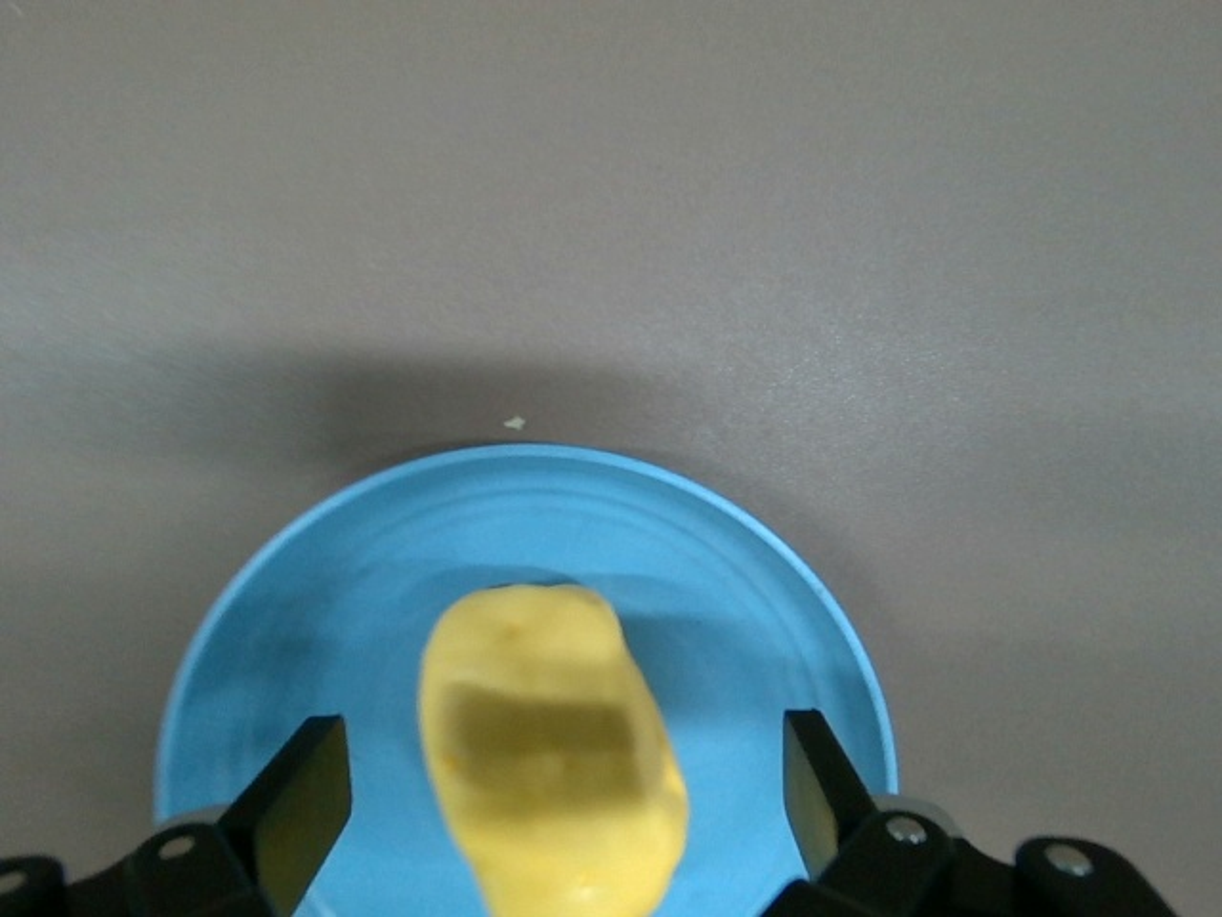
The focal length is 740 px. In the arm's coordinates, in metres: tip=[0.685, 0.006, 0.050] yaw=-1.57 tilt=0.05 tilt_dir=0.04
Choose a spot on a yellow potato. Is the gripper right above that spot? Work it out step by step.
Yellow potato: pixel (554, 768)
Spot straight below the gripper: (573, 679)
Error right in the image: about -0.005 m
Error up in the image: about -0.022 m
Image right, in the arm's axes = (cos(yaw), sin(yaw)) = (cos(-1.57), sin(-1.57)) = (0.001, -1.000)
Image up, in the arm's axes = (-sin(yaw), cos(yaw)) = (1.000, 0.001)
Move = error right * image right + error up * image up = -0.005 * (0.001, -1.000) + (-0.022) * (1.000, 0.001) = (-0.022, 0.005) m
Target = tip + move = (0.685, 0.006) + (-0.022, 0.005) = (0.663, 0.011) m
Distance to move = sqrt((-0.022)^2 + 0.005^2) = 0.023 m
Lined up (within 0.02 m)? 0.023 >= 0.02, so no
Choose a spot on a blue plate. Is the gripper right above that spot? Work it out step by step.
Blue plate: pixel (739, 639)
Spot straight below the gripper: (573, 679)
Error right in the image: about 0.047 m
Error up in the image: about 0.005 m
Image right, in the arm's axes = (cos(yaw), sin(yaw)) = (cos(-1.57), sin(-1.57)) = (0.001, -1.000)
Image up, in the arm's axes = (-sin(yaw), cos(yaw)) = (1.000, 0.001)
Move = error right * image right + error up * image up = 0.047 * (0.001, -1.000) + 0.005 * (1.000, 0.001) = (0.005, -0.047) m
Target = tip + move = (0.685, 0.006) + (0.005, -0.047) = (0.690, -0.041) m
Distance to move = sqrt(0.005^2 + (-0.047)^2) = 0.047 m
Lined up (within 0.02 m)? 0.047 >= 0.02, so no
